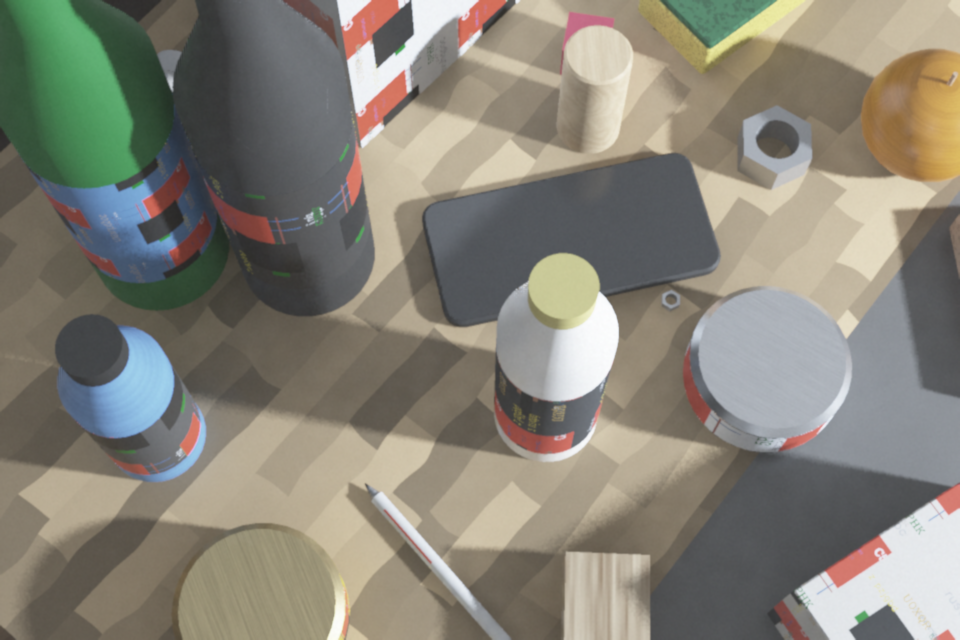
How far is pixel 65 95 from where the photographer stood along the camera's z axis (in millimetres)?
572

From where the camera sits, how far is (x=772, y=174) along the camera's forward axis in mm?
777

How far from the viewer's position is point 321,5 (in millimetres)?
683

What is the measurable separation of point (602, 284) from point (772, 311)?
95mm

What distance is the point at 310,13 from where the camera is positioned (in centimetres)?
70.2

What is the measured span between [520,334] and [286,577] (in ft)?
0.586

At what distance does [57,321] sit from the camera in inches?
30.02

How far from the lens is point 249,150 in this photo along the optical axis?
23.12 inches

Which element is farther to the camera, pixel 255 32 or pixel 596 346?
pixel 596 346

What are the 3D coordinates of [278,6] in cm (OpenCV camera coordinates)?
(-8.2, -12.7, 55.8)

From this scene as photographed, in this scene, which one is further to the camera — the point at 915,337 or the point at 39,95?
the point at 915,337

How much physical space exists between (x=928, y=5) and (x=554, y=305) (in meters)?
0.403

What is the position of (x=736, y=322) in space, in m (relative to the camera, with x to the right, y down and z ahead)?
(0.135, 0.001, 0.725)

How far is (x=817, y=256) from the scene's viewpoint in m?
0.777

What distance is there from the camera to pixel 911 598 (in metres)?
0.642

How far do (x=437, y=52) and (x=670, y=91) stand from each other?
0.462 feet

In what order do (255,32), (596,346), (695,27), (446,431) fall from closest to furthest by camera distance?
1. (255,32)
2. (596,346)
3. (446,431)
4. (695,27)
